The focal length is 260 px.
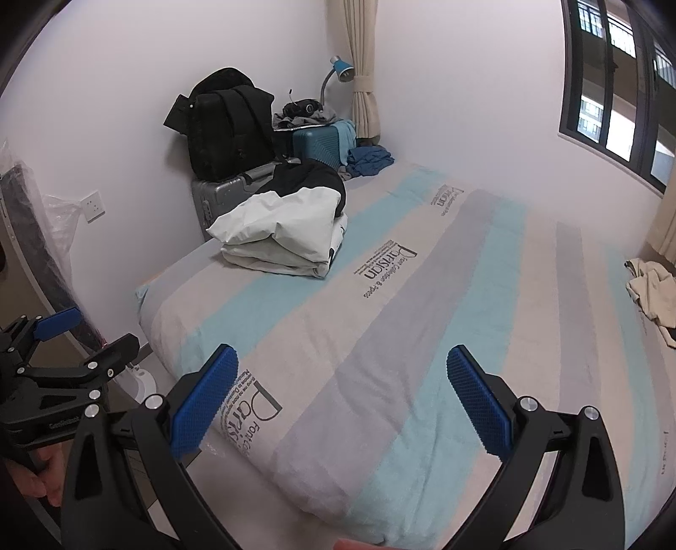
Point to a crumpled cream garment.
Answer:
(653,292)

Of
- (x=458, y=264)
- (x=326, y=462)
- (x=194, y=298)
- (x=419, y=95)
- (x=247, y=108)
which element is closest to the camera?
(x=326, y=462)

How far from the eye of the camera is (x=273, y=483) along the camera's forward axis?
1.035 ft

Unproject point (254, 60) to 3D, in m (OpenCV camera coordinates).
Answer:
(-0.392, -0.960, 0.845)

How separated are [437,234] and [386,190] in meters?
0.384

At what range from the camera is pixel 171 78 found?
616 millimetres

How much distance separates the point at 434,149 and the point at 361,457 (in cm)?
133.2

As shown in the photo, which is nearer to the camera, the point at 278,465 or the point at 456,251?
the point at 278,465

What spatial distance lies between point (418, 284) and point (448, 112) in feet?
3.217

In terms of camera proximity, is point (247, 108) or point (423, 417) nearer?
point (423, 417)

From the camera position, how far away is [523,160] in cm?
92.6

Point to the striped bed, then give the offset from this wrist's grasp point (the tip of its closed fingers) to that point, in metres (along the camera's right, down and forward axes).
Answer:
(444, 317), offset (0.213, 0.056, 0.386)

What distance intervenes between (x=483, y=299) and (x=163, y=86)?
125.3 cm

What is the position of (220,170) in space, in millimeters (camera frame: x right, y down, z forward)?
(-437, -371, 820)

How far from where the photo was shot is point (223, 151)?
0.801 metres

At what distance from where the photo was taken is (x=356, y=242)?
2.460 ft

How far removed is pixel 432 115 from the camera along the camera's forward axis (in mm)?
1094

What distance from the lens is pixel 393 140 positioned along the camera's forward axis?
4.242 ft

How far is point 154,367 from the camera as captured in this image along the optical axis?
0.926m
